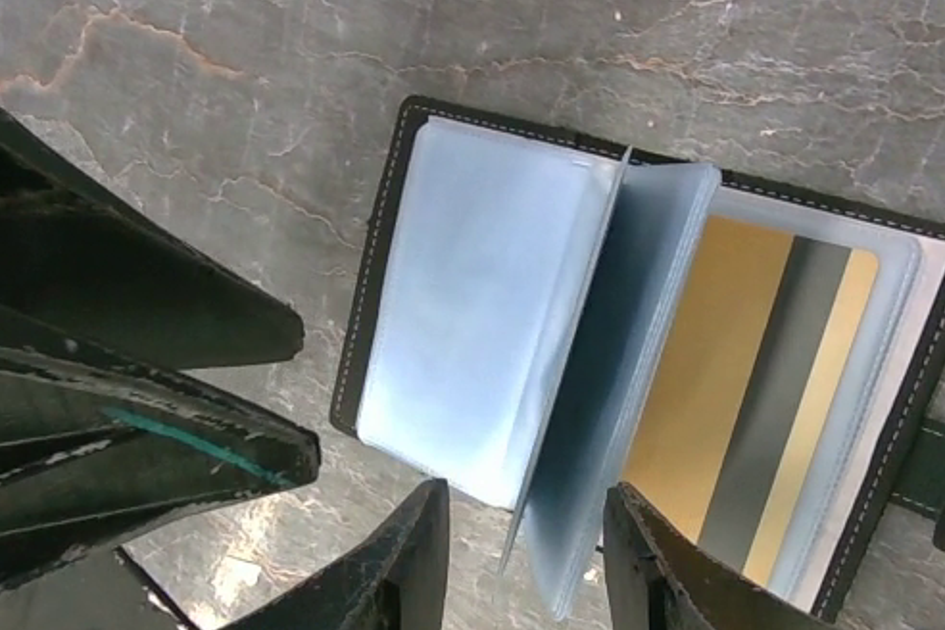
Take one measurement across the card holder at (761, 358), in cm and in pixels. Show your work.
Physical size ≈ 15.8 cm
Edges: (352, 316), (903, 461)
Size in pixels = √((903 - 352)² + (461 - 316)²) = 570 px
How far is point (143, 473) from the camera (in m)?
0.14
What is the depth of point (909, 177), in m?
0.17
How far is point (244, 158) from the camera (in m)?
0.25
